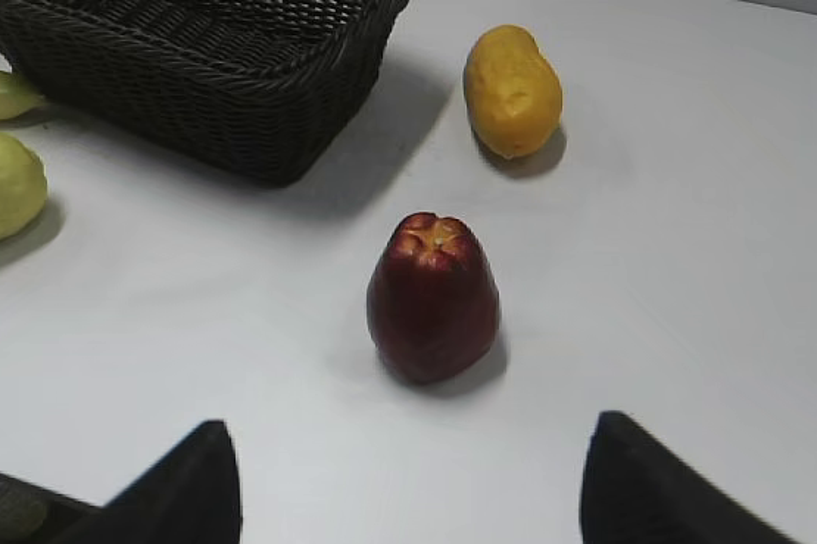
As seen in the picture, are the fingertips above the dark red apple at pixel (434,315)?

No.

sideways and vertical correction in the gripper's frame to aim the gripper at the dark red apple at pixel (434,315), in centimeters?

It's 1.3 cm right and 6.3 cm down.

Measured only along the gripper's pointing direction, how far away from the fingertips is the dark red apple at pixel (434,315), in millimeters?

212 mm ahead.

